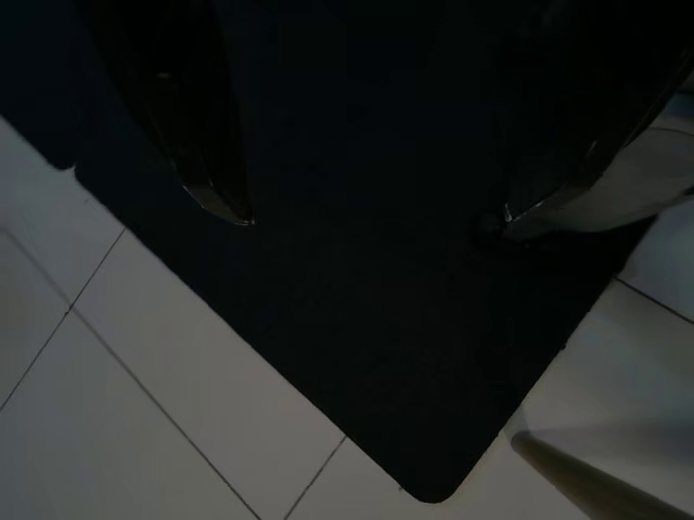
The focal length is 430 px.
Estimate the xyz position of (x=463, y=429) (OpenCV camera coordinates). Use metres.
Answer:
(0.150, 0.211, 0.568)

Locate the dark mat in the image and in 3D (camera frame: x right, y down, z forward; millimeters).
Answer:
(358, 358), at (15, 128, 621)

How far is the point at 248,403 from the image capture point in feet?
2.156

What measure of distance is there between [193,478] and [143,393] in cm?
16.0

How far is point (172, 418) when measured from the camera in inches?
27.19

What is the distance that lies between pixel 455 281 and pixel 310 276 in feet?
0.698

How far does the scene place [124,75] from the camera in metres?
0.065

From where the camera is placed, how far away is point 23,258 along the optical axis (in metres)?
0.851

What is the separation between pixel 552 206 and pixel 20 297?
1.006m

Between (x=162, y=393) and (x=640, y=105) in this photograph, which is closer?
(x=640, y=105)

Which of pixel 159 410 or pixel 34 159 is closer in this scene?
pixel 159 410

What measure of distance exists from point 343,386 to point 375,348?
7.1 centimetres

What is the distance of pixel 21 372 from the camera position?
801mm

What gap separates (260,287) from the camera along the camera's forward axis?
0.682 m

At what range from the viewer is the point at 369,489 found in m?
0.588

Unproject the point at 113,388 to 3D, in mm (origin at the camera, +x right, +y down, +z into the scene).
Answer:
(-396, 204, 735)

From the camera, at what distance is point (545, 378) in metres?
0.554

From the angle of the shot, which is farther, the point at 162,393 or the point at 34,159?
the point at 34,159
